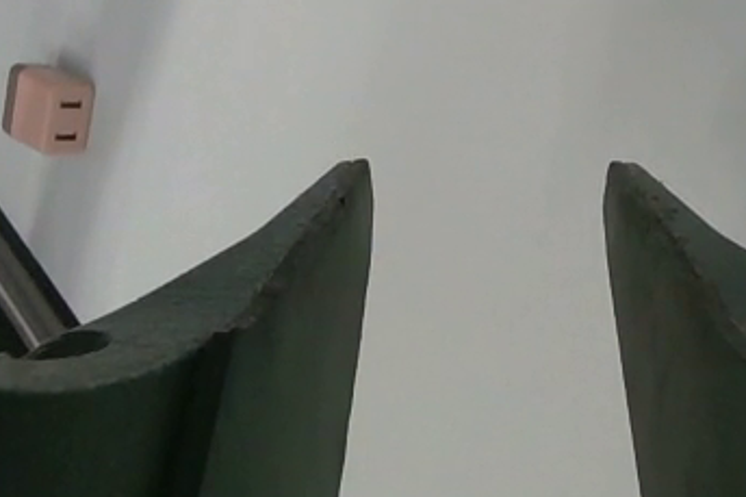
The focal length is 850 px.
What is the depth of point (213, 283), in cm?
9.3
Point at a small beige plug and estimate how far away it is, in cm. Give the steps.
Position in the image: (48, 107)
Endpoints: (4, 104), (92, 115)
Apparent span = sqrt((92 - 4)^2 + (115 - 104)^2) = 89 px
Actual span: about 5.0 cm
Distance = focal length * actual span / apparent span = 850 * 5.0 / 89 = 47.8 cm
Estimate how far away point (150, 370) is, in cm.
6.3
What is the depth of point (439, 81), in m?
0.320
